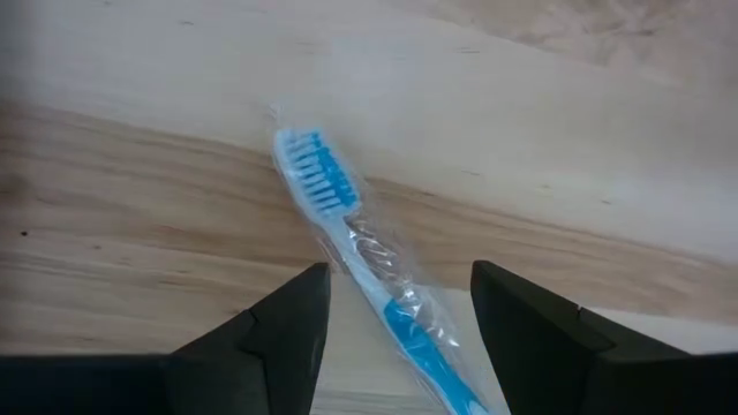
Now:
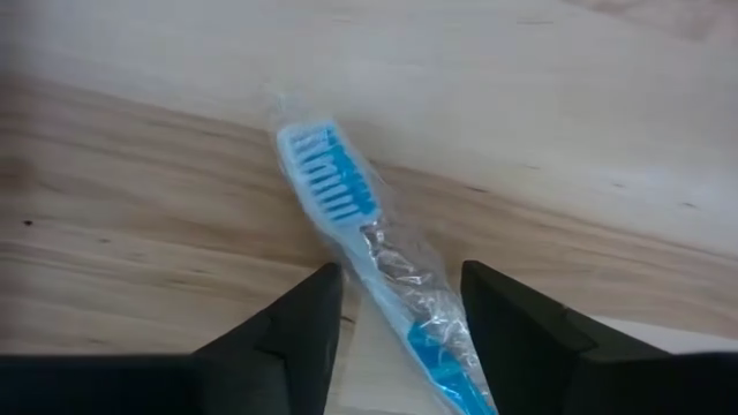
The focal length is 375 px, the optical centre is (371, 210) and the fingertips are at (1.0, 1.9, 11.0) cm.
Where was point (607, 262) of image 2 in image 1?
[540, 252]
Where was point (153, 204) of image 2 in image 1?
[142, 214]
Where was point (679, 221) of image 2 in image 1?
[600, 216]
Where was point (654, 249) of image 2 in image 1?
[580, 240]
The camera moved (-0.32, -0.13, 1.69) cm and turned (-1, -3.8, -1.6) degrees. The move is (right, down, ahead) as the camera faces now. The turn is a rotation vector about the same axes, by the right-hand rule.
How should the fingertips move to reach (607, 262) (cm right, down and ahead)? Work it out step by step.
Same point in image 1: (540, 252)
Lens distortion: small
Without the rotation = (540, 252) rotated by (1, 3.8, 1.6) degrees = (569, 252)
Shift in x = 569 - 607 = -38 px
Pixels from centre = 569 - 371 = 198 px
Depth = (focal length · move right - pixels from centre · move ahead) / shift = (375 · (-0.32) - 198 · 1.69) / (-38) = (-120 - 334.62) / (-38) = -454.62 / (-38) = 12.0 cm
Right of the camera = (x - centre x) · depth / focal length = (607 - 371) · 12.0 / 375 = 7.6 cm
Down from the camera = (y - centre y) · depth / focal length = (262 - 210) · 12.0 / 375 = 1.7 cm
From the fingertips = (right, down, depth) - fingertips = (7.6, 1.7, 12.0) - (1.0, 1.9, 11.0) = (6.6, -0.2, 1.0) cm
Between the fingers? no
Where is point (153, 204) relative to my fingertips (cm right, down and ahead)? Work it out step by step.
Same point in image 1: (142, 214)
Lens distortion: small
Without the rotation = (142, 214) rotated by (1, 3.8, 1.6) degrees = (175, 202)
Shift in x = 175 - 153 = 22 px
Pixels from centre = 175 - 371 = -196 px
Depth = (focal length · move right - pixels from centre · move ahead) / shift = (375 · (-0.32) - (-196) · 1.69) / 22 = (-120 - (-331.24)) / 22 = 211.24 / 22 = 9.6 cm
Right of the camera = (x - centre x) · depth / focal length = (153 - 371) · 9.6 / 375 = -5.6 cm
Down from the camera = (y - centre y) · depth / focal length = (204 - 210) · 9.6 / 375 = -0.2 cm
From the fingertips = (right, down, depth) - fingertips = (-5.6, -0.2, 9.6) - (1.0, 1.9, 11.0) = (-6.6, -2.1, -1.4) cm
Between the fingers? no
